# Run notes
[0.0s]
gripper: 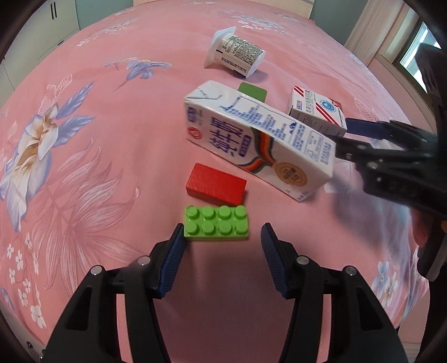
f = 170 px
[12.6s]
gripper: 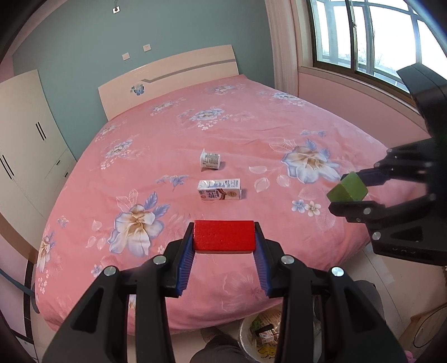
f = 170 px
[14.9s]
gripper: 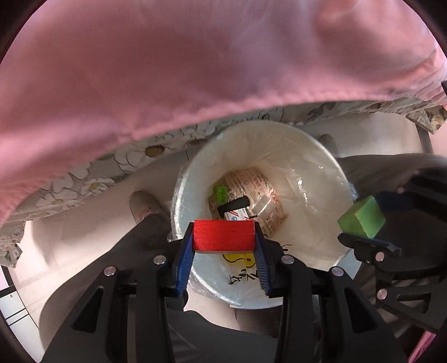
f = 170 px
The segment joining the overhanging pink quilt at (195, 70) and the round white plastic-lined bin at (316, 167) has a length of 23.3 centimetres.
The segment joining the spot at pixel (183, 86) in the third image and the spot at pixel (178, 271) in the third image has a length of 8.5 centimetres.
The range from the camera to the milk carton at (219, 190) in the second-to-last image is 47.0 centimetres.
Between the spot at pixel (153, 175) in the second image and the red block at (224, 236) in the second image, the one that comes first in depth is the red block at (224, 236) in the second image.
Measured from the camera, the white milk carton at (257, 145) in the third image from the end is 11.5 centimetres away.
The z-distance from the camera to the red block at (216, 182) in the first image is 11.8 centimetres.
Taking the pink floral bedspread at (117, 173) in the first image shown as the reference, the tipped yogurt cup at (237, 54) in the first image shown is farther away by 4.4 centimetres.
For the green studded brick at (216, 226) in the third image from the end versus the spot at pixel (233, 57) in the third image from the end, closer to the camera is the green studded brick at (216, 226) in the third image from the end.
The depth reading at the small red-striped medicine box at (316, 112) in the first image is 12.4 centimetres.
